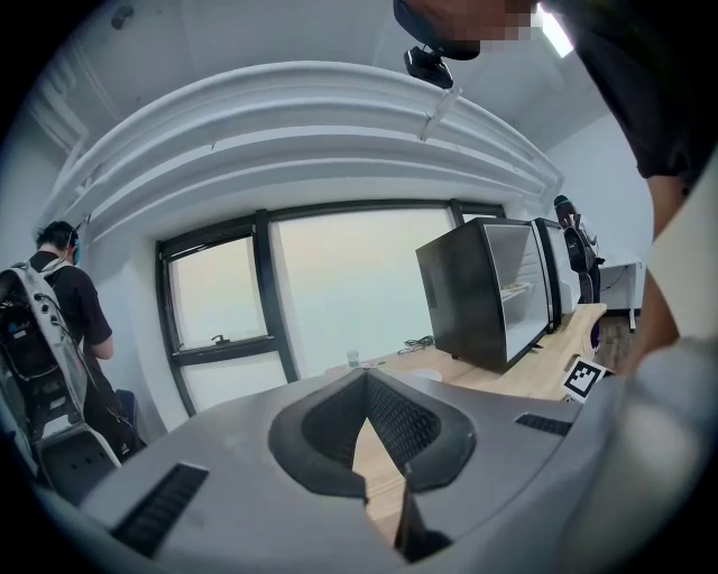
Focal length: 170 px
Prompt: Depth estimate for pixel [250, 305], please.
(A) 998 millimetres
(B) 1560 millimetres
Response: A

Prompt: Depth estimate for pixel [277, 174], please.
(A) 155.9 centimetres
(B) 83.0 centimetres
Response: B

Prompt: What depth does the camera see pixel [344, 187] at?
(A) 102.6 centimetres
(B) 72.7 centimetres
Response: A

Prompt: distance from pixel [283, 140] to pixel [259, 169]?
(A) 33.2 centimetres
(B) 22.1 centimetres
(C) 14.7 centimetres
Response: B

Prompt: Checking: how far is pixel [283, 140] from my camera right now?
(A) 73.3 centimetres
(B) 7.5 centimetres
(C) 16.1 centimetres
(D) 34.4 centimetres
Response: A

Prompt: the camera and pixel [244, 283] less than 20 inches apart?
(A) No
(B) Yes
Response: A

